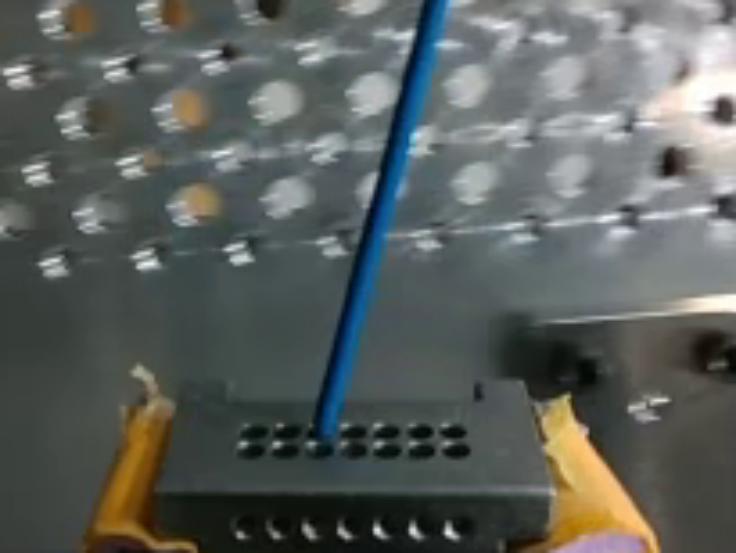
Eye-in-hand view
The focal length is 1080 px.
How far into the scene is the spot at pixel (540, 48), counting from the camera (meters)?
Around 0.220 m.

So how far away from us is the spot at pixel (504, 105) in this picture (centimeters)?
Around 22.2 cm.

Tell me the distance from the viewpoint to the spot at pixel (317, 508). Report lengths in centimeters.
Estimated at 10.9 cm.

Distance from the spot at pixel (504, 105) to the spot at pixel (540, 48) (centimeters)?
Looks like 1.3 cm.

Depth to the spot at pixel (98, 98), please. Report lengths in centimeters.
The depth is 22.1 cm.

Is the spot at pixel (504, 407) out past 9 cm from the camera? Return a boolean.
True

